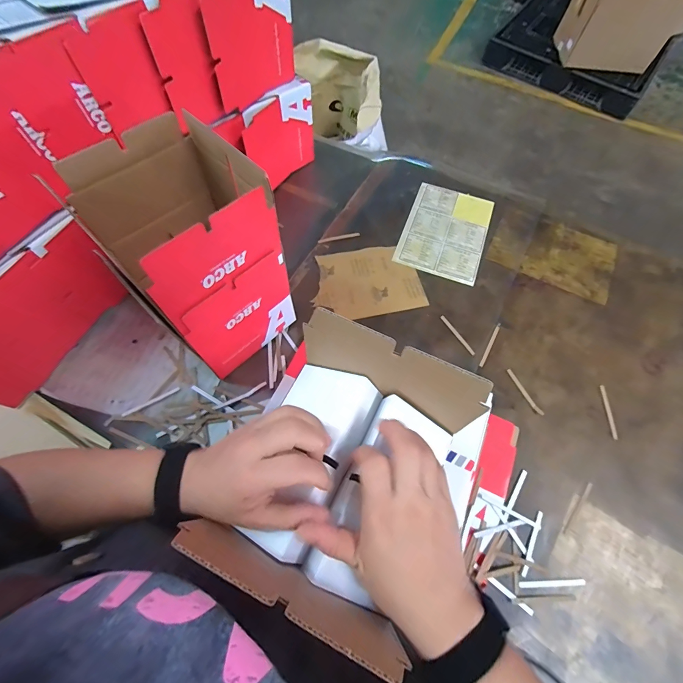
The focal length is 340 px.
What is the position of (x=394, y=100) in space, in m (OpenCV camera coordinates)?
(0.320, -1.465, 2.074)

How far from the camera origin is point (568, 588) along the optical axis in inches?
19.03

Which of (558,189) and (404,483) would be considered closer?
(404,483)

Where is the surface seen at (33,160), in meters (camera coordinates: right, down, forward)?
(-0.417, -0.245, 0.462)

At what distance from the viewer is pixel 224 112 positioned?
60.7cm

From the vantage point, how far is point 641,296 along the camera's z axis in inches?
27.52

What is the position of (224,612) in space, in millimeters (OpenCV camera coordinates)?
(-64, 148, 186)

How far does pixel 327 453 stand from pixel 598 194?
7.771 ft

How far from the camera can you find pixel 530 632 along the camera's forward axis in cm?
45.7

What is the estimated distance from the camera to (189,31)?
1.625 ft

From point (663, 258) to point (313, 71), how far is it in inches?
46.43

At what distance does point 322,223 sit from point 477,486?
0.600 meters

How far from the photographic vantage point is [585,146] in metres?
2.043

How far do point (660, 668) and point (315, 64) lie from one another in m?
1.633

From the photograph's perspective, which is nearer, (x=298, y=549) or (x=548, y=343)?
(x=298, y=549)

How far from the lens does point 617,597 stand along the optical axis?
478mm

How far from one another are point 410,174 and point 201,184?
20.59 inches

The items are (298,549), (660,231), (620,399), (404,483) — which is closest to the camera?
(404,483)

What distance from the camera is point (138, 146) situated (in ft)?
1.370

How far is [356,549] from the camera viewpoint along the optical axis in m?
0.261

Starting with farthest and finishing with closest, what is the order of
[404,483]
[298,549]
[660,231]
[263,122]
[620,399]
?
1. [660,231]
2. [263,122]
3. [620,399]
4. [298,549]
5. [404,483]

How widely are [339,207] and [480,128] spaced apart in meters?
2.192

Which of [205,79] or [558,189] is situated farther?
[558,189]
